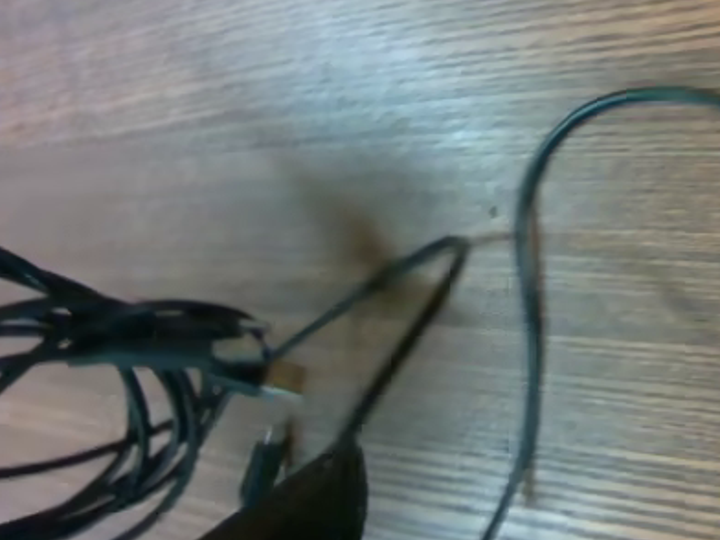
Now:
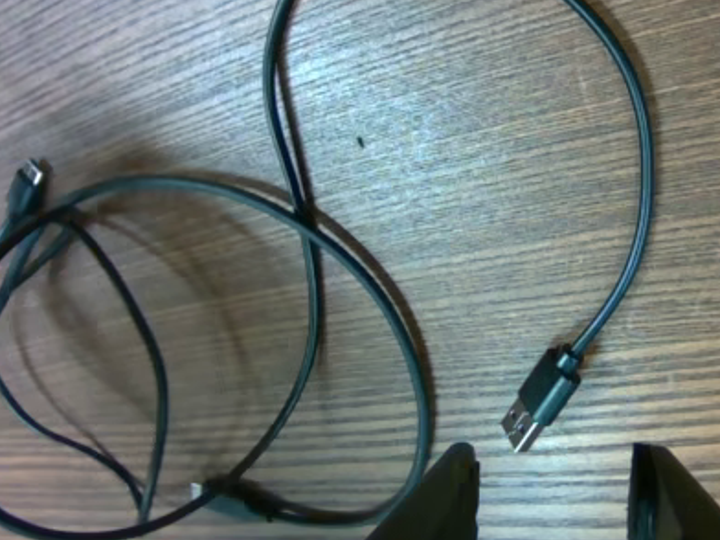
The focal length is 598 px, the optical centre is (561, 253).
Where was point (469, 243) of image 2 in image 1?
[571, 326]
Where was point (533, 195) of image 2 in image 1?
[645, 299]
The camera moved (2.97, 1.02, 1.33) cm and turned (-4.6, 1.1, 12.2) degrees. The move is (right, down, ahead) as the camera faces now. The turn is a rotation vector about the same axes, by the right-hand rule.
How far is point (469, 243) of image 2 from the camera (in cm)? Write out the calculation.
Same point in image 1: (571, 326)
Lens distortion: small
Corrected for the turn = (571, 326) rotated by (4.6, -1.1, -12.2) degrees = (570, 275)
Disparity in x = 570 − 469 = 101 px
Pixels from centre = 570 − 561 = 9 px
Depth = (focal length × move right − pixels from centre × move ahead) / disparity = (598 × 2.97 − 9 × 1.33) / 101 = (1776.06 − 11.97) / 101 = 1764.09 / 101 = 17.5 cm
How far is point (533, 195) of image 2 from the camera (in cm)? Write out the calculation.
Same point in image 1: (645, 299)
Lens distortion: small
Corrected for the turn = (645, 299) rotated by (4.6, -1.1, -12.2) degrees = (636, 234)
Disparity in x = 636 − 533 = 103 px
Pixels from centre = 636 − 561 = 75 px
Depth = (focal length × move right − pixels from centre × move ahead) / disparity = (598 × 2.97 − 75 × 1.33) / 103 = (1776.06 − 99.75) / 103 = 1676.31 / 103 = 16.3 cm
